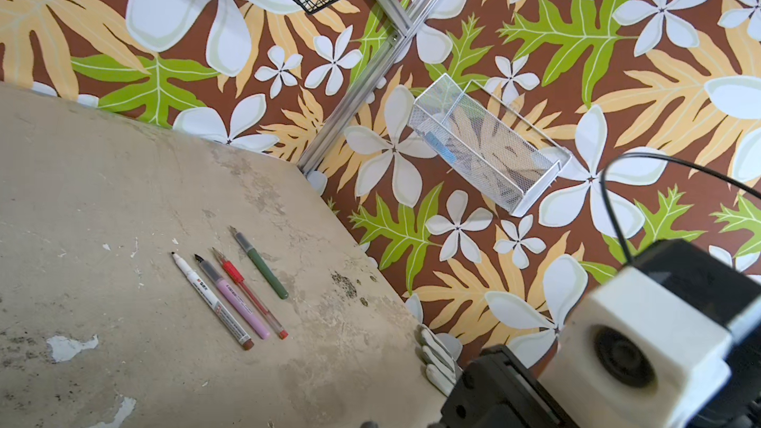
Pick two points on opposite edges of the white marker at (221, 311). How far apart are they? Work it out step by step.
Physical size ≈ 12.9 cm
Edges: (173, 252), (250, 347)
Size in pixels = √((250 - 173)² + (347 - 252)²) = 122 px
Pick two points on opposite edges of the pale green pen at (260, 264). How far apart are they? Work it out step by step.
Physical size ≈ 12.5 cm
Edges: (232, 226), (286, 298)
Size in pixels = √((286 - 232)² + (298 - 226)²) = 90 px
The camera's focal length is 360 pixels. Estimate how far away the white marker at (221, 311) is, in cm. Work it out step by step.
Depth = focal length · physical size / size in pixels = 360 · 12.9 / 122 = 38.1 cm
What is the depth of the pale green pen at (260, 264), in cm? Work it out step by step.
Depth = focal length · physical size / size in pixels = 360 · 12.5 / 90 = 50.0 cm
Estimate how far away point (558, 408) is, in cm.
15.1
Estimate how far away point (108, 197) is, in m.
0.38
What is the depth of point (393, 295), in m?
0.73
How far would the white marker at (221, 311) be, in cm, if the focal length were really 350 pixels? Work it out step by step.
Depth = focal length · physical size / size in pixels = 350 · 12.9 / 122 = 37.0 cm
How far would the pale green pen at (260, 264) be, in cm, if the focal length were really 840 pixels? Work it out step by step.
Depth = focal length · physical size / size in pixels = 840 · 12.5 / 90 = 116.7 cm
